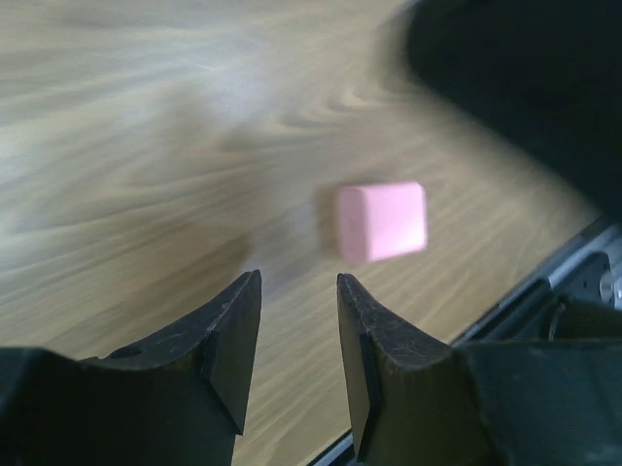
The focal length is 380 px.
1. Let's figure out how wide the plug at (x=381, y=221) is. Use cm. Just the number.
5
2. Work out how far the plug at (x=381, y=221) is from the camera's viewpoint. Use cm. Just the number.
20
